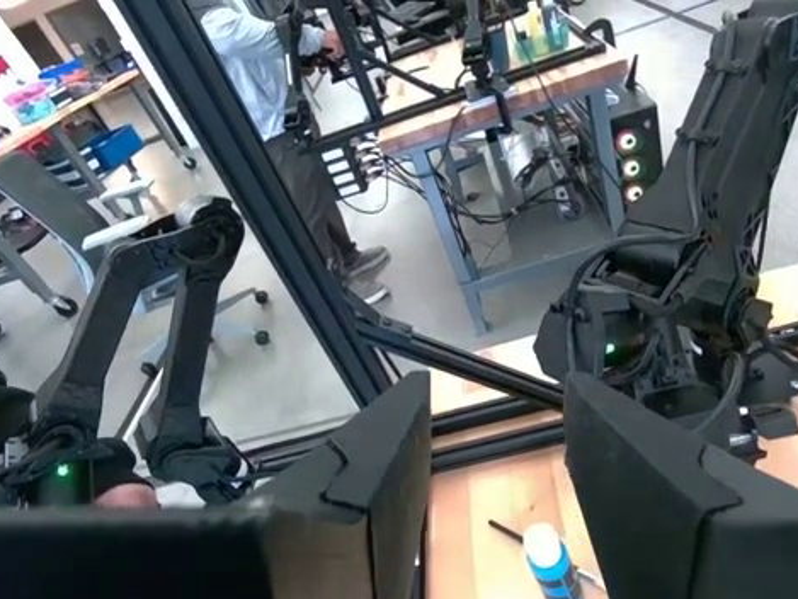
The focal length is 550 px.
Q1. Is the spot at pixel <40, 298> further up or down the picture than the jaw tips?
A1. up

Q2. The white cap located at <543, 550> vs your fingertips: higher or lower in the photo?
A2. lower

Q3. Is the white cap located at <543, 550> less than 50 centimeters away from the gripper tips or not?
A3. yes

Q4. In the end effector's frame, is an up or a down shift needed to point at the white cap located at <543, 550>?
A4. down

